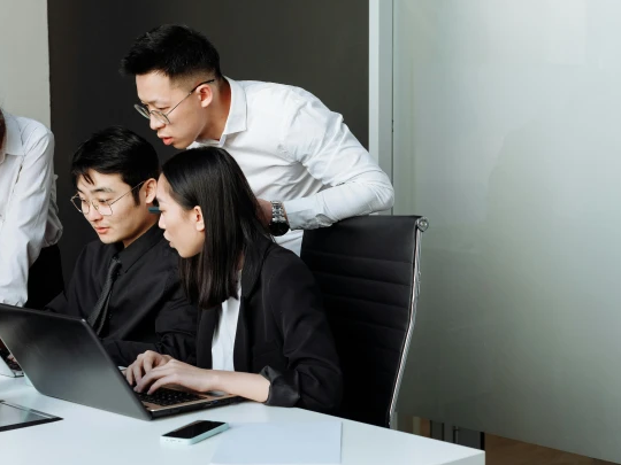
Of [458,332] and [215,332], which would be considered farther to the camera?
[458,332]

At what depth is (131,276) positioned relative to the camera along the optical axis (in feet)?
9.10

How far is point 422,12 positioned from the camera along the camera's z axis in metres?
3.26

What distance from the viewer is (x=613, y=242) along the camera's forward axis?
2801 millimetres

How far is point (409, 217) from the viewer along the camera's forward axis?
2.21 m

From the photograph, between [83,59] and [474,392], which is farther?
[83,59]

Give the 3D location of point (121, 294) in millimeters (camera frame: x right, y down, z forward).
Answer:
(-487, 160, 2760)

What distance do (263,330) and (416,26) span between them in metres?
1.41

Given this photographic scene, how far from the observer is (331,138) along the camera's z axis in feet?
8.70

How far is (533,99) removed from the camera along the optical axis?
117 inches

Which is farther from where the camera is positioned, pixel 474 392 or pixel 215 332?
pixel 474 392

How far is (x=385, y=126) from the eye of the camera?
3368 millimetres

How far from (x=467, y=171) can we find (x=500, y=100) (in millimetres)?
241

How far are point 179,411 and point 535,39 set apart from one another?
62.5 inches

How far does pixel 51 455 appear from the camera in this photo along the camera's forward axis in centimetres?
168

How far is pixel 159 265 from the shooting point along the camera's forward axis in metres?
2.73

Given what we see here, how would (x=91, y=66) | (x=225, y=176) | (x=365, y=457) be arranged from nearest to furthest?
1. (x=365, y=457)
2. (x=225, y=176)
3. (x=91, y=66)

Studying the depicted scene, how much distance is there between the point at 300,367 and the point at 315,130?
31.2 inches

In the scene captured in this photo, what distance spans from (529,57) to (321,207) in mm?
842

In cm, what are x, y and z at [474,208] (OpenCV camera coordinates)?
(48, -7, 315)

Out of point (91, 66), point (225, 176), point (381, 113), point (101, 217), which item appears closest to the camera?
point (225, 176)

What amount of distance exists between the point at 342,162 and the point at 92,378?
3.16ft

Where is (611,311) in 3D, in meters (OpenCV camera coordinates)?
(0.79, 0.21, 2.82)
